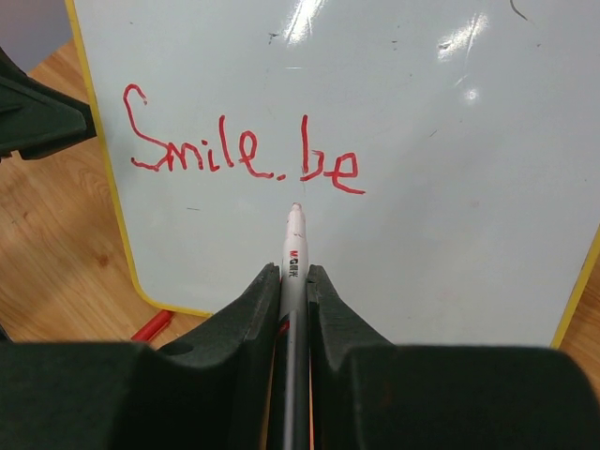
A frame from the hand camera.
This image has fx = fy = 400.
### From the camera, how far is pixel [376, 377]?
around 3.2 cm

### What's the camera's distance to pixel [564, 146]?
around 22.7 cm

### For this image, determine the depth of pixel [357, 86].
around 23.6 cm

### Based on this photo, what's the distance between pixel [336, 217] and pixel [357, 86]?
around 8.8 cm

